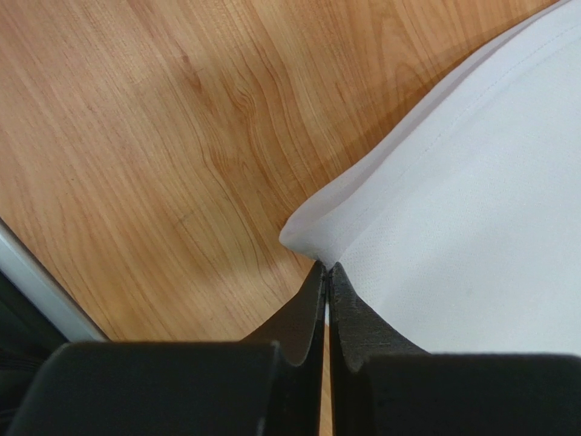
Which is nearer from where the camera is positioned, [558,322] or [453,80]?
[453,80]

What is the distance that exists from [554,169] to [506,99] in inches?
1.87

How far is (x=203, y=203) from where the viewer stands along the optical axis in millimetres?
165

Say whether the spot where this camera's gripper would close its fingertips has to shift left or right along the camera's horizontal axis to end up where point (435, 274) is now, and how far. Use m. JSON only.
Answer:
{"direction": "right", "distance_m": 0.058}

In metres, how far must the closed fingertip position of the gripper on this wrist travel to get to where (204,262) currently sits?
0.055

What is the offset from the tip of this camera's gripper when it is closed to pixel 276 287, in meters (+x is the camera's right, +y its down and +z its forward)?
(-0.021, 0.012, 0.034)

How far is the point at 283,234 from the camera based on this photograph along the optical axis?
0.168m

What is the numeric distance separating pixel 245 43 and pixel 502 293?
0.585 feet

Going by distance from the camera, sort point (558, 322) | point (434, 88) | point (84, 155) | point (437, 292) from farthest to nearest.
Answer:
1. point (558, 322)
2. point (437, 292)
3. point (434, 88)
4. point (84, 155)

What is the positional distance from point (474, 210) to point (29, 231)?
0.620 feet

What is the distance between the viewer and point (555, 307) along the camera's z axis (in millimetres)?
214

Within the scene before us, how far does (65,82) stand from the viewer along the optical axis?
14.3 centimetres

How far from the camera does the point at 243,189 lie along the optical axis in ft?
0.547

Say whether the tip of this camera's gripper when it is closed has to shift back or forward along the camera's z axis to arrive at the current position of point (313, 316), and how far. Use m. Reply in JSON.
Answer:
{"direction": "back", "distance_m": 0.056}

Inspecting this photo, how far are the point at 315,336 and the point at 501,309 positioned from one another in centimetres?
16.8

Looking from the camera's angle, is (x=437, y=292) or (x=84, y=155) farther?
(x=437, y=292)

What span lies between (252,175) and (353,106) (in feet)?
0.172

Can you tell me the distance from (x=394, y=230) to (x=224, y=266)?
0.078m

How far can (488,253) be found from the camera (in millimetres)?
194

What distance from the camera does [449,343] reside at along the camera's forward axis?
0.205 metres

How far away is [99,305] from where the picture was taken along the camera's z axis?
0.167 meters

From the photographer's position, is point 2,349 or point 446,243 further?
point 446,243

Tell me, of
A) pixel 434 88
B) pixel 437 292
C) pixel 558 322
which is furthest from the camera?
pixel 558 322

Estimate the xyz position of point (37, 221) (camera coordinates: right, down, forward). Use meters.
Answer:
(-0.092, 0.001, 0.153)

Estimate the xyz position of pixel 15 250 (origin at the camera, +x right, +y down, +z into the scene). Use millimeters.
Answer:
(-100, 12, 153)

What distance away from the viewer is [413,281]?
189 millimetres

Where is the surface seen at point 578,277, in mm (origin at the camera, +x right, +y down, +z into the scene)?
(168, 35, 211)
